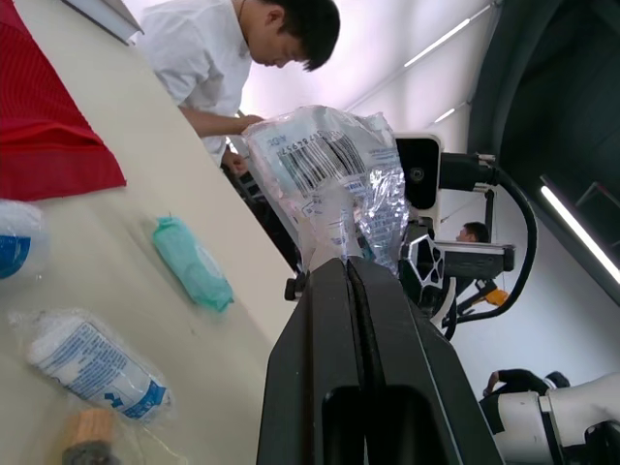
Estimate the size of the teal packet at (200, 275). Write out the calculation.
Physical size: about 10.1 cm
Edge pixels: (159, 218), (224, 309)
Apparent size = sqrt((224 - 159)^2 + (309 - 218)^2) = 112 px
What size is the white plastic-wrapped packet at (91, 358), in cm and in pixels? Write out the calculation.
Physical size: about 10.0 cm
Edge pixels: (18, 311), (170, 410)
Apparent size = sqrt((170 - 18)^2 + (410 - 311)^2) = 181 px
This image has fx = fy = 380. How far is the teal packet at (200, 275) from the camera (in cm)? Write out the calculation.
Depth = focal length * physical size / apparent size = 380 * 10.1 / 112 = 34.3 cm
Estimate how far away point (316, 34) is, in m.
1.02
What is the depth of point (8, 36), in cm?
30.8
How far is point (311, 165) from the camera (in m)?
0.13
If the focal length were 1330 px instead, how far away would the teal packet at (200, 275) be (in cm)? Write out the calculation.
Depth = focal length * physical size / apparent size = 1330 * 10.1 / 112 = 119.9 cm
